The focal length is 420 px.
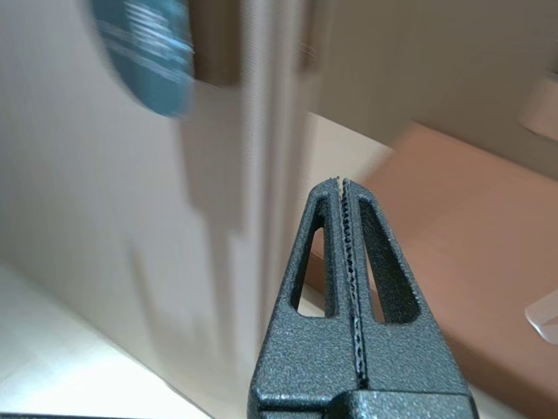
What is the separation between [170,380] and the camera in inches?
38.00

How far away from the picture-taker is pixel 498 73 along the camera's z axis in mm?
747

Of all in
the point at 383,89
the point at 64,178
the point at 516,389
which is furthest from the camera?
the point at 383,89

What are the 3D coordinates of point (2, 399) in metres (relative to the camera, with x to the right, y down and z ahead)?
(-0.628, 0.431, 0.960)

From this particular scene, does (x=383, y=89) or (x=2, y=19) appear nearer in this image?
(x=2, y=19)

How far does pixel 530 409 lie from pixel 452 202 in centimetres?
33.0

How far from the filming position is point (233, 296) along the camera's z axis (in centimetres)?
53.1

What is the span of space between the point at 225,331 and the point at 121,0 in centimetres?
47.8

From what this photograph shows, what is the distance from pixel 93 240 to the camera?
0.69 m

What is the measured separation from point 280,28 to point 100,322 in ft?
3.08

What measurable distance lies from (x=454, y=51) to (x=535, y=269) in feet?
1.40

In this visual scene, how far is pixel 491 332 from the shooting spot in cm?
54.1

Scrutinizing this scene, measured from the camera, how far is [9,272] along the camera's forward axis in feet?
3.90

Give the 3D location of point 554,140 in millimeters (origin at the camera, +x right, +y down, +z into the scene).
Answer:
(518, -129, 752)

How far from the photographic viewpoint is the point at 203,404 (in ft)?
3.06

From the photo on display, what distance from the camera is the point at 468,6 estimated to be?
0.71 m

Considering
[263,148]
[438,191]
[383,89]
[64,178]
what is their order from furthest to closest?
[383,89] > [438,191] > [64,178] > [263,148]

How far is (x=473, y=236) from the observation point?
651mm

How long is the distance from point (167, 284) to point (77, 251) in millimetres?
251

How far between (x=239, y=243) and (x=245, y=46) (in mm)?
222

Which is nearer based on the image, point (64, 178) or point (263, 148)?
point (263, 148)

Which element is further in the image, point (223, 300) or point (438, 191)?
point (438, 191)

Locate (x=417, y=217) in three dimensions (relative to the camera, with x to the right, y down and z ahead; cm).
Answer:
(22.9, 1.3, 67.7)
